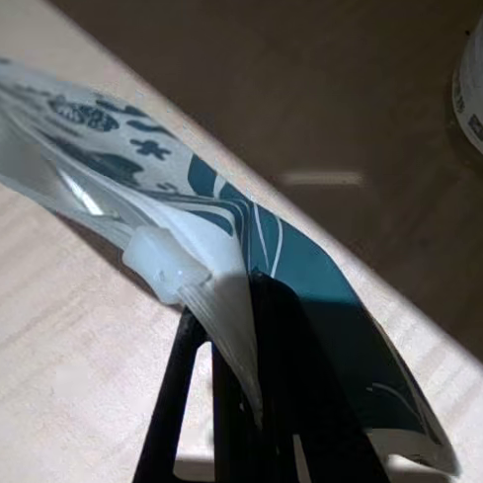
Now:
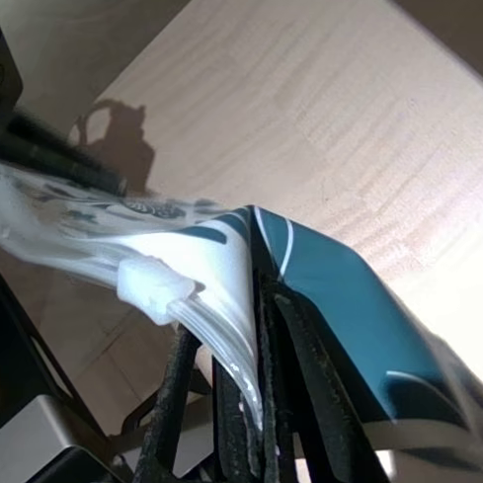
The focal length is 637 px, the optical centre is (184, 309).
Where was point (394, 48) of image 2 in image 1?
[3, 5]
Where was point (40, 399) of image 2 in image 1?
out of view
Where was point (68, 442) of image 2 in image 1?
out of view
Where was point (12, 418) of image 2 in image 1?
out of view
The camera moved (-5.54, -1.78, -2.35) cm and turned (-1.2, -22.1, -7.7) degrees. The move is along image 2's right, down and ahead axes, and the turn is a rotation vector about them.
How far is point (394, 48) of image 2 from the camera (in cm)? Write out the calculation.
Match in image 1: (3, 5)
Lens distortion: small
Without the rotation = (3, 5) rotated by (1.2, 22.1, 7.7) degrees = (295, -10)
Parallax in x = 295 - 394 = -99 px
Pixels from centre = 295 - 184 = 111 px
Depth = (focal length × move right - pixels from centre × move ahead) / parallax = (637 × (-5.54) - 111 × (-2.35)) / (-99) = (-3528.98 - (-260.85)) / (-99) = -3268.13 / (-99) = 33.0 cm
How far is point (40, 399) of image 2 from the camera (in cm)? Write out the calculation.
Match in image 1: out of view, so can't triangulate
Depth by eye ≈ 51.4 cm
